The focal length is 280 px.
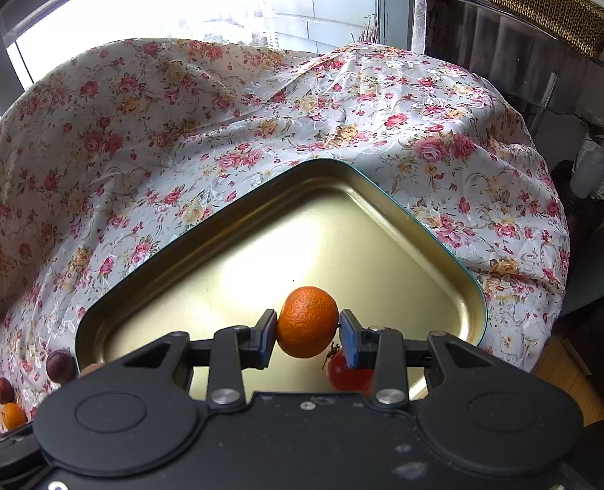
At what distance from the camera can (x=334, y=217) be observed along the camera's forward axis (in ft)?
0.806

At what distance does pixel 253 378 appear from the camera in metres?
0.185

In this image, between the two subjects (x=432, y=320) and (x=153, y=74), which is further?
(x=153, y=74)

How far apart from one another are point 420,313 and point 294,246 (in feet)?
0.380

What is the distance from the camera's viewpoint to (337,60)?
0.368 m

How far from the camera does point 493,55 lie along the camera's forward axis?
32.1 cm

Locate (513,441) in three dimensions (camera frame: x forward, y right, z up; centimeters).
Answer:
(3.4, 4.0, -3.8)

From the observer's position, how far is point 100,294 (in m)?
0.236

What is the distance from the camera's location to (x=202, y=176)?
311mm

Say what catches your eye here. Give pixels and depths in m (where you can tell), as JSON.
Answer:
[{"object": "tray", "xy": [264, 256], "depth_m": 0.235}, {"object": "red tomato", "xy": [349, 370]}, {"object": "orange tangerine", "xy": [307, 320], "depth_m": 0.120}]

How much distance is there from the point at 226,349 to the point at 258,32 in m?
4.035

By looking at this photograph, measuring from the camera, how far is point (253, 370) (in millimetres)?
188

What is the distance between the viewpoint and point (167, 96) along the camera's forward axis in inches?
12.24

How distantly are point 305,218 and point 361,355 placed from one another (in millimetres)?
171

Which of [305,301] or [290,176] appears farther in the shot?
[290,176]

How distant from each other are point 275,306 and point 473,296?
0.150 metres

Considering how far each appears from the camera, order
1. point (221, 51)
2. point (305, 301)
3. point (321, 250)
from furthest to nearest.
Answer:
point (221, 51) > point (321, 250) > point (305, 301)

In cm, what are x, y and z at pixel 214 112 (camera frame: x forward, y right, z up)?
(35.9, -13.8, 19.4)
